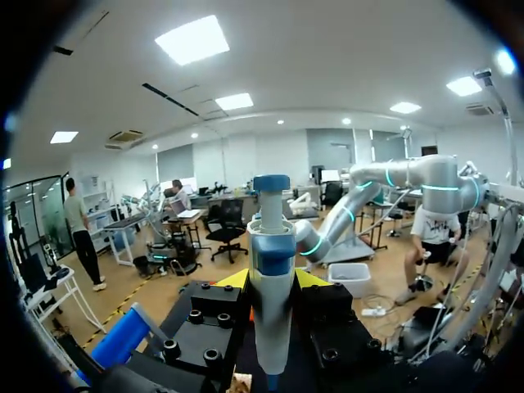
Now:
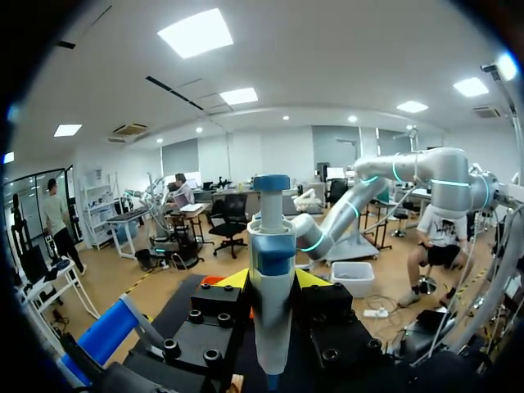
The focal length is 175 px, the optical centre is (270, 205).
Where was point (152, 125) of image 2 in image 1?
[148, 132]
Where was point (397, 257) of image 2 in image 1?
[393, 257]
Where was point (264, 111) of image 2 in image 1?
[260, 116]
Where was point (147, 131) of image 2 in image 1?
[143, 137]
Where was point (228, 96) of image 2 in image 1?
[224, 101]
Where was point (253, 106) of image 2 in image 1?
[248, 111]
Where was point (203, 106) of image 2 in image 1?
[198, 112]
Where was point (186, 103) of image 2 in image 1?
[181, 109]
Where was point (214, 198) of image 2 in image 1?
[211, 204]
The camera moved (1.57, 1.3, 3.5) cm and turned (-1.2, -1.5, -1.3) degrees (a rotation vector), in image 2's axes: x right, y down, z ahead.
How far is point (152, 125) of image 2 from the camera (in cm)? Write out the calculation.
Match in image 1: (148, 132)
Lens distortion: too large to triangulate
Estimated depth ≈ 306.6 cm
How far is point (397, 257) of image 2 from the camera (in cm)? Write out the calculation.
Match in image 1: (393, 257)
Lens distortion: too large to triangulate
Estimated depth ≈ 196.3 cm
